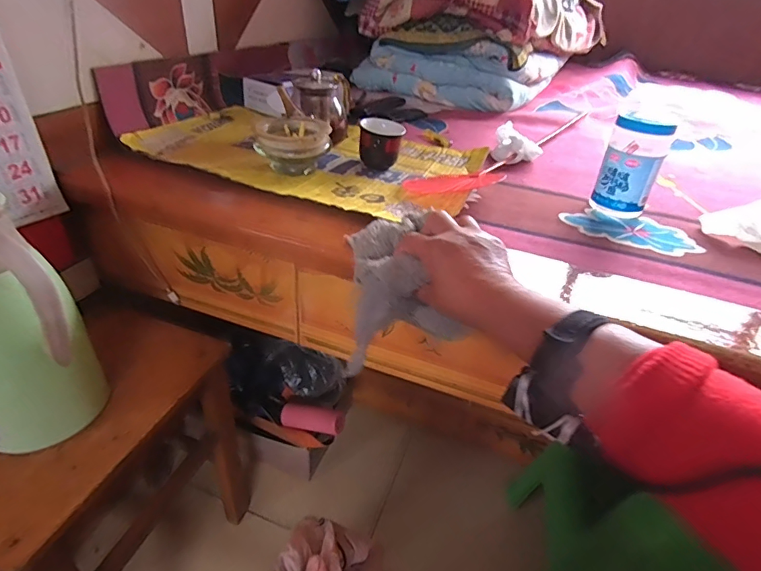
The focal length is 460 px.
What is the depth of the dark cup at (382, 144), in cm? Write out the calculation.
Endpoints: (381, 118), (382, 172)
Actual size ≈ 8.4 cm
Apparent size = sqrt((382 - 381)^2 + (172 - 118)^2) = 54 px
Depth = focal length * actual size / apparent size = 460 * 8.4 / 54 = 71.6 cm
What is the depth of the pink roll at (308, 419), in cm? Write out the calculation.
Endpoints: (280, 412), (344, 424)
Actual size ≈ 12.6 cm
Apparent size = sqrt((344 - 280)^2 + (424 - 412)^2) = 65 px
Depth = focal length * actual size / apparent size = 460 * 12.6 / 65 = 89.2 cm
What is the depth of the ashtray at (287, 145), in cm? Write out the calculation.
Endpoints: (253, 144), (331, 144)
Actual size ≈ 11.3 cm
Apparent size = 331 - 253 = 78 px
Depth = focal length * actual size / apparent size = 460 * 11.3 / 78 = 66.6 cm
